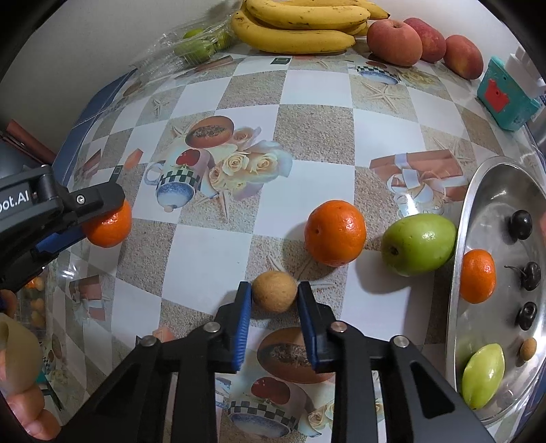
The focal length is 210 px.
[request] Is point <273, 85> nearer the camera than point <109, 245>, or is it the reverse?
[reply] Point <109, 245> is nearer.
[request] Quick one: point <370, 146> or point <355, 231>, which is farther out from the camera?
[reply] Farther: point <370, 146>
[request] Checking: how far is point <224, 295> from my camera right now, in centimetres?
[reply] 13.7 centimeters or so.
